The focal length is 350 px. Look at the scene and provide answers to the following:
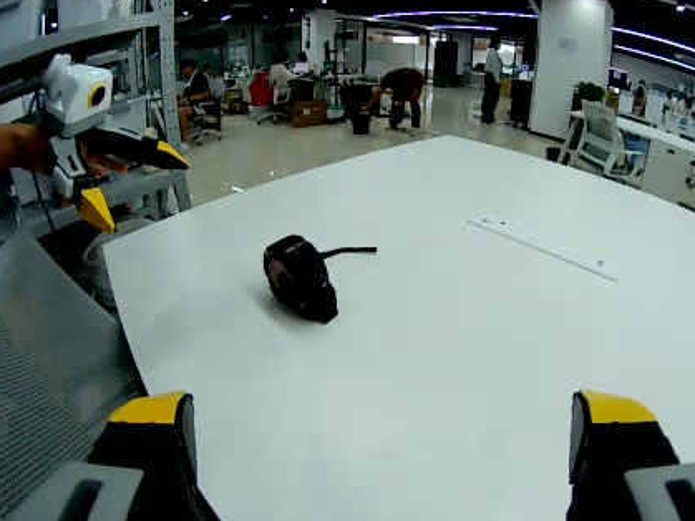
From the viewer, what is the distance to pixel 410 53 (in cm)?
496.6

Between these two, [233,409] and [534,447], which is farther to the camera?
[233,409]

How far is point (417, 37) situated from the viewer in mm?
4907

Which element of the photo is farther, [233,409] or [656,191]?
[656,191]

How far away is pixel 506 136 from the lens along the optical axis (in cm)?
434.9

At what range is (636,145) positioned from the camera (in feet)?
7.26

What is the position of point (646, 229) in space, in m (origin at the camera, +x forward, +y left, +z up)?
(0.566, -0.655, 0.054)

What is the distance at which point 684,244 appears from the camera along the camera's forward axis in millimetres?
505

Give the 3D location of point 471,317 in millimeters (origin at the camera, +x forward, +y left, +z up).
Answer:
(402, -149, -71)

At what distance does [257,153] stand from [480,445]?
12.519ft

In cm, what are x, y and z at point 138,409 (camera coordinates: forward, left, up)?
(9.2, 6.9, -4.9)

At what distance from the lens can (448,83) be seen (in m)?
5.06

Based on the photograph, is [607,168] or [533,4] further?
[533,4]

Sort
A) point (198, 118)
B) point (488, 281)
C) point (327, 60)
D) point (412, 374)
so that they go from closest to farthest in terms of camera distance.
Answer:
1. point (412, 374)
2. point (488, 281)
3. point (198, 118)
4. point (327, 60)

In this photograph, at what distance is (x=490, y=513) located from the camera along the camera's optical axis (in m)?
0.20

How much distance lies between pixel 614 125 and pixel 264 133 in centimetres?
407.6

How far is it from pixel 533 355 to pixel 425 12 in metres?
6.37

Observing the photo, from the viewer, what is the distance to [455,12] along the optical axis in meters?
4.74

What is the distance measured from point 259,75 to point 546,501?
18.490ft

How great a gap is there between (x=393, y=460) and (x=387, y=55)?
19.632 ft

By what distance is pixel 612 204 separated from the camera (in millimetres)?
682

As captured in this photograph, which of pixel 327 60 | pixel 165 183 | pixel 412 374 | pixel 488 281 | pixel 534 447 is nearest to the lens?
pixel 534 447

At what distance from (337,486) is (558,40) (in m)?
6.11
